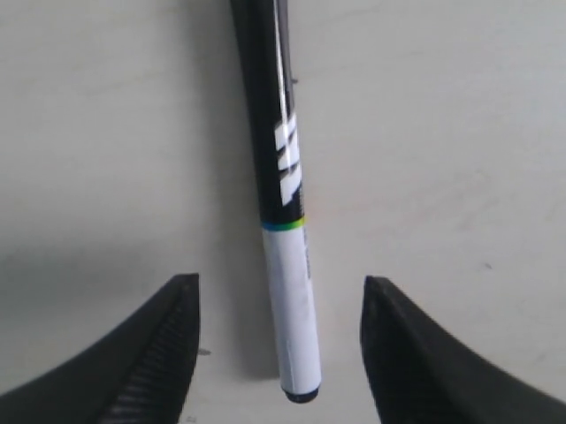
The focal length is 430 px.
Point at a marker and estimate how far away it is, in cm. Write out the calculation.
Location: (290, 291)
Endpoints: (258, 202), (302, 197)
Size in pixels = sqrt((302 - 258)**2 + (202 - 197)**2) = 44 px
Actual size ~ 1.4 cm
Distance from the camera = focal length * actual size / size in pixels = 430 * 1.4 / 44 = 13.7 cm
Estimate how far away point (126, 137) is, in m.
0.139
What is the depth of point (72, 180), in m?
0.141
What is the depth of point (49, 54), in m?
0.130
